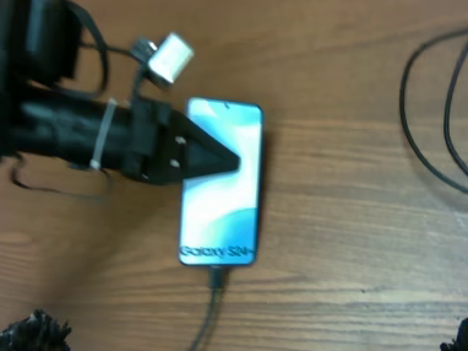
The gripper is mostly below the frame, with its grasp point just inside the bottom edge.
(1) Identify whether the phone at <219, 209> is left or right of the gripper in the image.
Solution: left
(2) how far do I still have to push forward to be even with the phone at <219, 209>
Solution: 28.2 centimeters
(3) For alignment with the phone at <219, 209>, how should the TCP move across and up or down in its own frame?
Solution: 4.6 centimeters left / 11.0 centimeters down
